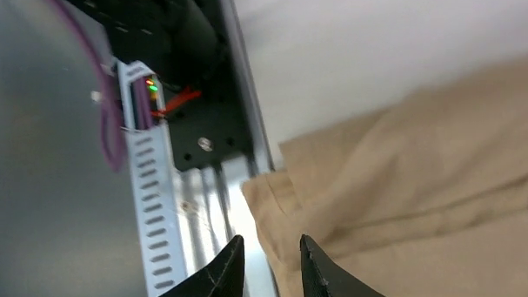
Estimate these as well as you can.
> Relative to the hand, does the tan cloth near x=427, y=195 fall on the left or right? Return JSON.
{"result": "right"}
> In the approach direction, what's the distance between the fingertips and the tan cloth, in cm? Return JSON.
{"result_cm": 6.9}
